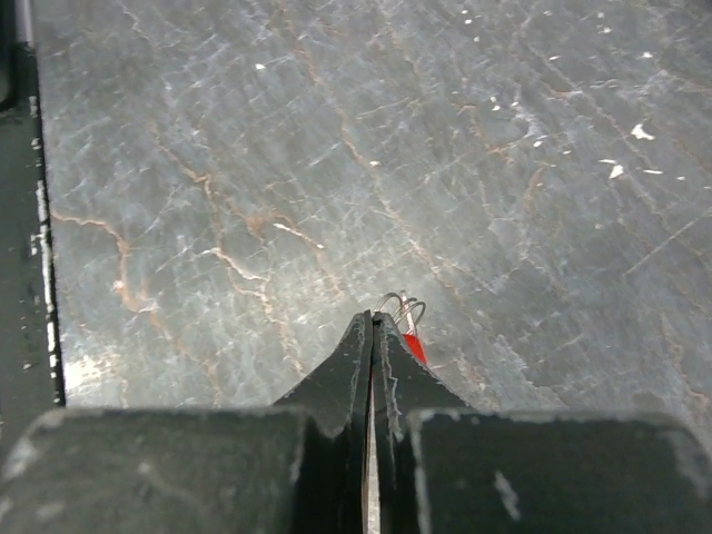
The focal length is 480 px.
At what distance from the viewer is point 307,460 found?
37 mm

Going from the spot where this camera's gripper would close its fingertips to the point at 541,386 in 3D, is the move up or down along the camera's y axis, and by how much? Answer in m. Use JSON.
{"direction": "down", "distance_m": 0.040}

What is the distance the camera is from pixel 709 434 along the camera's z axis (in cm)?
20.3

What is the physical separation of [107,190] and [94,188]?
0.035ft

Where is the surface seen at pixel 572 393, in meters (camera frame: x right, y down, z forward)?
(0.102, 0.059, 0.221)

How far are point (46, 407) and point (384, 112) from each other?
0.262 meters

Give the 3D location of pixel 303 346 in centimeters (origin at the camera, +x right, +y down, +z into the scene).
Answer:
(-2.8, 4.2, 25.8)

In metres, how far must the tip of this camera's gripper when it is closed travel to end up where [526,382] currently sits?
0.116

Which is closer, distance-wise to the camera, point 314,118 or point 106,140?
point 314,118

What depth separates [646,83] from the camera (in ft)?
0.809

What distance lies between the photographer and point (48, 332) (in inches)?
11.76

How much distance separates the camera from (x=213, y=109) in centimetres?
31.0

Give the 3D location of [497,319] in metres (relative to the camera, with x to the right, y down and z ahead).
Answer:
(0.071, 0.026, 0.237)

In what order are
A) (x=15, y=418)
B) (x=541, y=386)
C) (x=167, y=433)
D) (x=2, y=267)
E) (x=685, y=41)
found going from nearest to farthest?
(x=167, y=433)
(x=541, y=386)
(x=685, y=41)
(x=15, y=418)
(x=2, y=267)

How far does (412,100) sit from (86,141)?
0.219m

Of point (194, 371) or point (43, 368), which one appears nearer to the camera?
point (194, 371)

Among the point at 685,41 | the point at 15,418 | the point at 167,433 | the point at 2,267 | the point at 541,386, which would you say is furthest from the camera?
the point at 2,267

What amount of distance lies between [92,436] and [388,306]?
0.222m

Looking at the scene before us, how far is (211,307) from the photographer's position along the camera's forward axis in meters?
0.276

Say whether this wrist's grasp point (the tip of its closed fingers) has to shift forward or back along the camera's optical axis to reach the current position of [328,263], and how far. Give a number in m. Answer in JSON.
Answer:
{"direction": "forward", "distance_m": 0.116}

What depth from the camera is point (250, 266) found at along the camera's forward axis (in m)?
0.277

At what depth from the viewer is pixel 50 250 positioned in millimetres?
314

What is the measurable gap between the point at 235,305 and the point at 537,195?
175mm

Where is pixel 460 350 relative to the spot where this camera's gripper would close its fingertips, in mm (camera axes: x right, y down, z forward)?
(47, 25, 88)

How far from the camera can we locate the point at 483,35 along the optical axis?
276 mm

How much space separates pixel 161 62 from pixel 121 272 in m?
0.145

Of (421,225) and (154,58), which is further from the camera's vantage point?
(154,58)
